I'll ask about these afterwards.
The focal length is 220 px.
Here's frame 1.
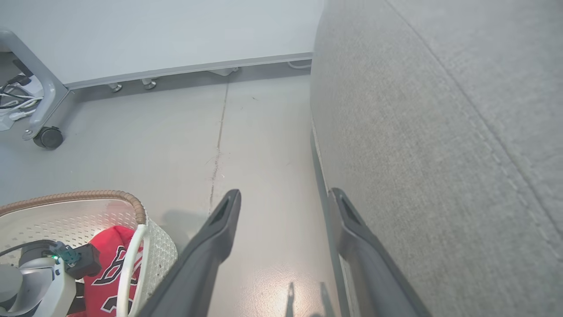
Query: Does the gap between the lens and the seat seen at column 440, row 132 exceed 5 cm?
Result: yep
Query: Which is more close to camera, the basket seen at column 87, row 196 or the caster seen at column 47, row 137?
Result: the basket
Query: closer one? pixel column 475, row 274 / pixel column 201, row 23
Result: pixel column 475, row 274
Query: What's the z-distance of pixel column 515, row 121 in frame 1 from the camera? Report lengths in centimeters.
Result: 8.7 cm
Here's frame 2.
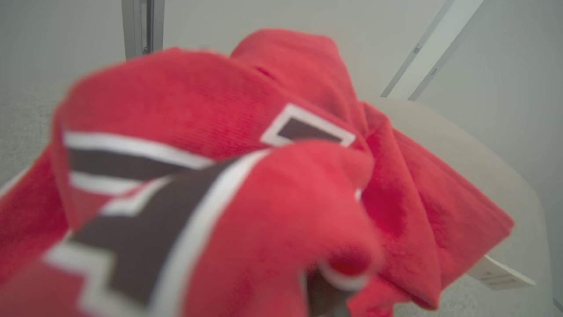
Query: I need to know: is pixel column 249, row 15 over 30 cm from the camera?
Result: yep
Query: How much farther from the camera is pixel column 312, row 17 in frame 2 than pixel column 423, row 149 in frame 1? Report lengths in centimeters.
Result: 41.7 cm
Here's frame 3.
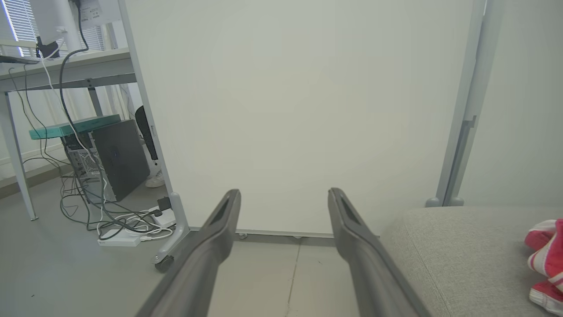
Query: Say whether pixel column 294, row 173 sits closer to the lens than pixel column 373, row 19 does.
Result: nope
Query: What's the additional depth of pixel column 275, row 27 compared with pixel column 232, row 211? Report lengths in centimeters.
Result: 47.0 cm
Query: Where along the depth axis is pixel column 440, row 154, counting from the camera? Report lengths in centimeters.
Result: 62.5 cm
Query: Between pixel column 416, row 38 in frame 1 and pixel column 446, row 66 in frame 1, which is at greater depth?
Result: pixel column 416, row 38 in frame 1
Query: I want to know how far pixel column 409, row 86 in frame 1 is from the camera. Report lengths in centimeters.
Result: 13.2 cm
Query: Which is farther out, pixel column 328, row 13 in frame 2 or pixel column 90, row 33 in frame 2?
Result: pixel column 328, row 13 in frame 2
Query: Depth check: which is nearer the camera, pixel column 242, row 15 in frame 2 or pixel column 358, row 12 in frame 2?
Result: pixel column 242, row 15 in frame 2
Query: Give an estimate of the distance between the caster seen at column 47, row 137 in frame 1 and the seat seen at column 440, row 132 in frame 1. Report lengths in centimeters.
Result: 81.1 cm
